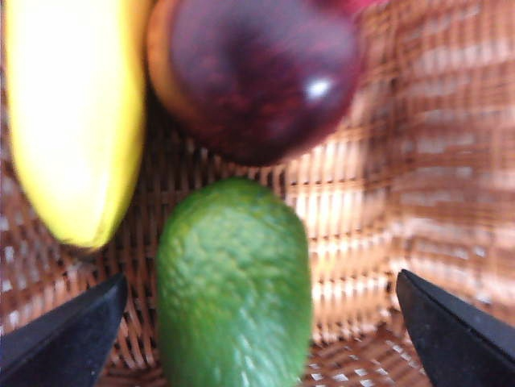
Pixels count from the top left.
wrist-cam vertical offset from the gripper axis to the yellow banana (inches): up: 2.1
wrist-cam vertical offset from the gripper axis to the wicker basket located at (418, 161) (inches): up: 1.2
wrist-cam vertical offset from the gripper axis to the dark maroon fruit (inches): up: 2.7
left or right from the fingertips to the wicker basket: right
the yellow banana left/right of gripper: left
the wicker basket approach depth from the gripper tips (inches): 1.6
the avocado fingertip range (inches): 0.9
